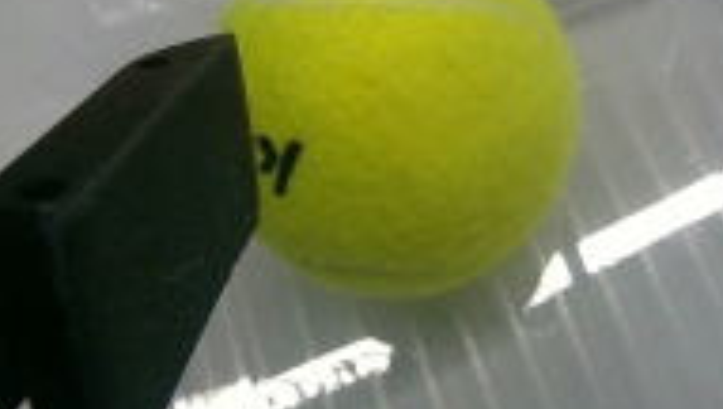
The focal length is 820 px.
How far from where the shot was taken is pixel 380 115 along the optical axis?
121 millimetres

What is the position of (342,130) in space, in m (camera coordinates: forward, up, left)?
(0.122, 0.011, 0.002)

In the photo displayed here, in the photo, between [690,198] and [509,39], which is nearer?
[509,39]

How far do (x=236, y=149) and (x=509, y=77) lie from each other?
0.05m

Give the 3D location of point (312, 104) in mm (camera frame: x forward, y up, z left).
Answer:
(123, 15, 7)

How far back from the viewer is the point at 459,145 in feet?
0.40

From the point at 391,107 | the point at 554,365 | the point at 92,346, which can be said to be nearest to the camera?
the point at 92,346

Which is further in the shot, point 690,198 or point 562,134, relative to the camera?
point 690,198

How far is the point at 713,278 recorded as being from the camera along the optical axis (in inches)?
6.50

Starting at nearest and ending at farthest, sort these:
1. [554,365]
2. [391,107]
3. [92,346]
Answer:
[92,346]
[391,107]
[554,365]

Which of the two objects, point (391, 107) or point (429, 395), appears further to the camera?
point (429, 395)

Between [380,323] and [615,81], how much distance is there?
0.250ft

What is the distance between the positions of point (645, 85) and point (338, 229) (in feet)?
0.30

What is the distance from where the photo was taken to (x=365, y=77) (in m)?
0.12

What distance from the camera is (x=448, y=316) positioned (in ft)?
0.57

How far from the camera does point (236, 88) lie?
9.9cm

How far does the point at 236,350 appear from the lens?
0.586 feet

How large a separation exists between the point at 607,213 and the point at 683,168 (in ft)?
0.07

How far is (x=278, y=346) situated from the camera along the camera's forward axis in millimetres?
177

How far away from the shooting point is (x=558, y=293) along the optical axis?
0.17 meters

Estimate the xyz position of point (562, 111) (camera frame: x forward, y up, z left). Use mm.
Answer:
(134, 15, -34)

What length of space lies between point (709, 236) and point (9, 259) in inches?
5.47

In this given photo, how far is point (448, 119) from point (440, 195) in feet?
0.04
